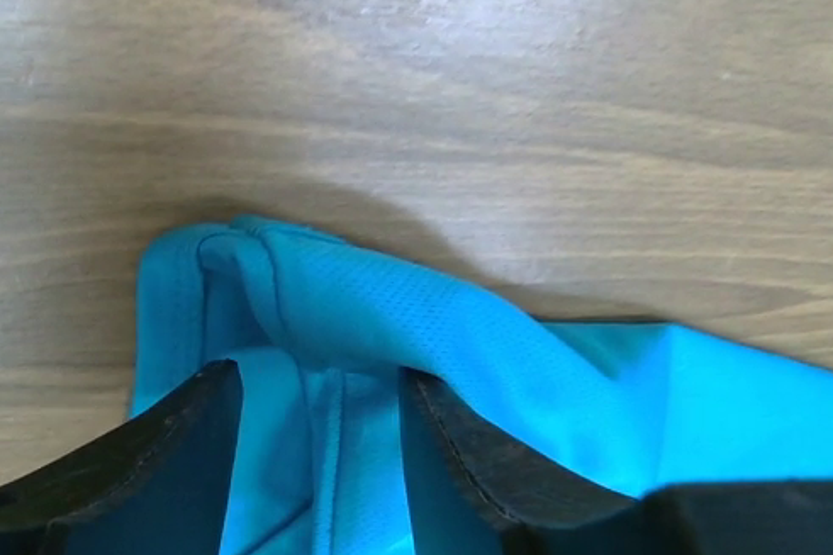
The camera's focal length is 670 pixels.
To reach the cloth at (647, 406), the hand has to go right.
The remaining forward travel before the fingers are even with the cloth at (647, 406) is 1.7 centimeters.
